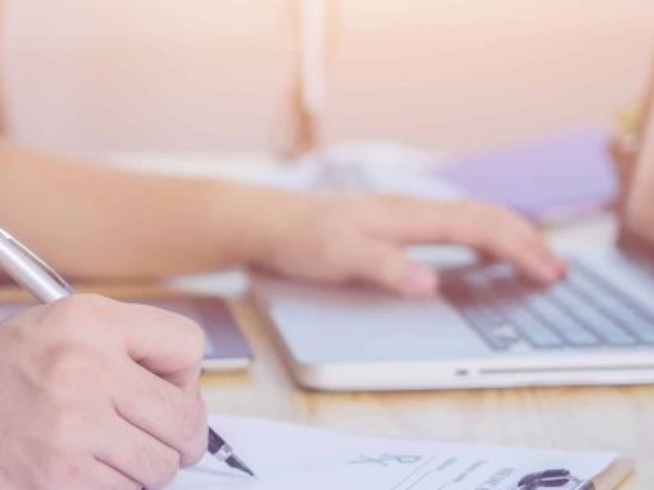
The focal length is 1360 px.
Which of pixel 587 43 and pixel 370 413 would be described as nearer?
pixel 370 413

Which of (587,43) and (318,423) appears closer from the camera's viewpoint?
(318,423)

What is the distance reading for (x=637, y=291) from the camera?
1.12m

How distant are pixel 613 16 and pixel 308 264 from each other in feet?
5.37

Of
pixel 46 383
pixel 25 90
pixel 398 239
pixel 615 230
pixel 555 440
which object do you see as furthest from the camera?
pixel 25 90

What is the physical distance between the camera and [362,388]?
91cm

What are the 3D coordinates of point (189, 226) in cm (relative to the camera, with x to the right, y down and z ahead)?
(-12, -2, 119)

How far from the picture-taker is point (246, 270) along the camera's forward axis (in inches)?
46.4

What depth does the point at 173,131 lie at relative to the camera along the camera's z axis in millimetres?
2597

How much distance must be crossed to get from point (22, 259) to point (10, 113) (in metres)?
1.88

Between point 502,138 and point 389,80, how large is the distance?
9.7 inches

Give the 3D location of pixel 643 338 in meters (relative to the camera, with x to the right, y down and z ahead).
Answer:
(0.22, 0.07, 0.96)

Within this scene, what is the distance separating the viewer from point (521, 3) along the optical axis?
2.60m

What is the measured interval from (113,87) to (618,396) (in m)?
1.80

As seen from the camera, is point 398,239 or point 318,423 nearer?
point 318,423

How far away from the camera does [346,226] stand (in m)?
1.11

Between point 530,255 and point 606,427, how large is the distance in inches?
11.0

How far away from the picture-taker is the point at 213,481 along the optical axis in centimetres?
74

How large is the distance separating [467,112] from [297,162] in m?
0.95

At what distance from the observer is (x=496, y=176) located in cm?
157

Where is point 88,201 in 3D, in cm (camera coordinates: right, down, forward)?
(-22, -4, 123)

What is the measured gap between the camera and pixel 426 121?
8.61 feet

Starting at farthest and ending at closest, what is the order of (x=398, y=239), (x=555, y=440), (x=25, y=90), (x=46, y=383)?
(x=25, y=90)
(x=398, y=239)
(x=555, y=440)
(x=46, y=383)
